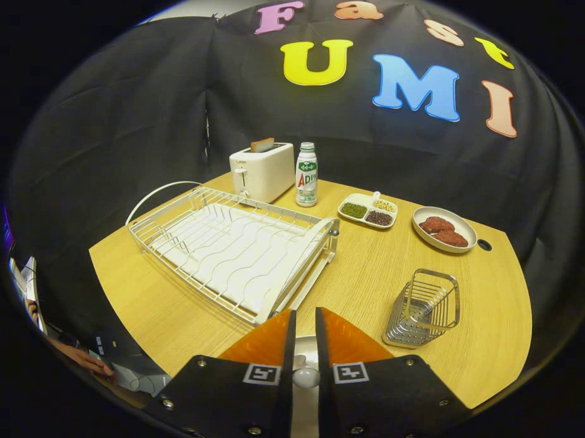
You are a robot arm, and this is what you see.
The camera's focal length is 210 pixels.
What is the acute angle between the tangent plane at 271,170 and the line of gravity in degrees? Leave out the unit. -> 2
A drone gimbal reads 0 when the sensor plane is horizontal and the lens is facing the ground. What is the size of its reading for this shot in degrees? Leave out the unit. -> 56
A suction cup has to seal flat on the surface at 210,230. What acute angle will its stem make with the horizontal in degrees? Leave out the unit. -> 87
